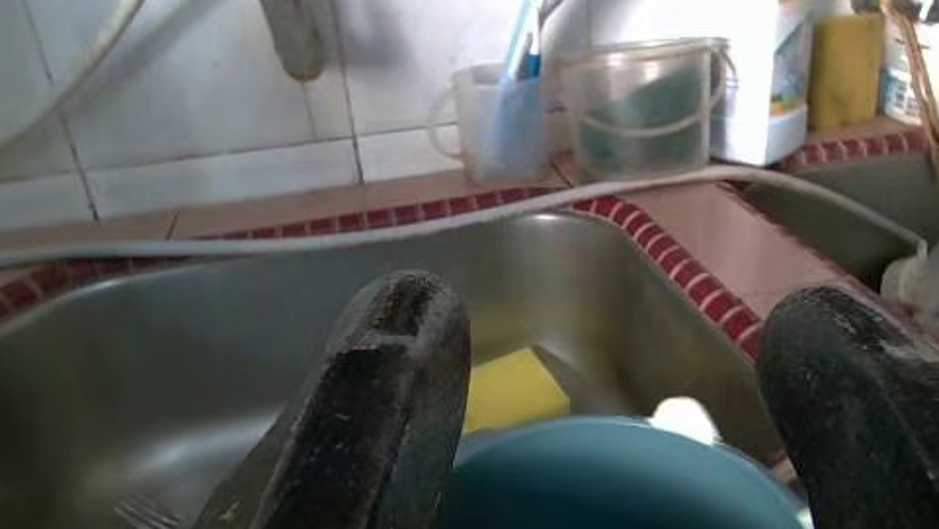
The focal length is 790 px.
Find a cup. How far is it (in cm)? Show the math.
Pixel: (500, 116)
Endpoints: (484, 65), (489, 180)
Size in the image = √((489 − 484)² + (180 − 65)²) = 115 px
True size ≈ 8.3 cm
Distance = focal length × true size ÷ size in the image = 790 × 8.3 ÷ 115 = 57.0 cm
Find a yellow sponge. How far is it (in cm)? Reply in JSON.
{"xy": [512, 393], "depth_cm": 56.1}
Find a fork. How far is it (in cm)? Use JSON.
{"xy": [161, 526], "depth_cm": 49.5}
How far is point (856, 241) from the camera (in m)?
0.642
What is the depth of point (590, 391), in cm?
56.9
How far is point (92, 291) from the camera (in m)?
0.485
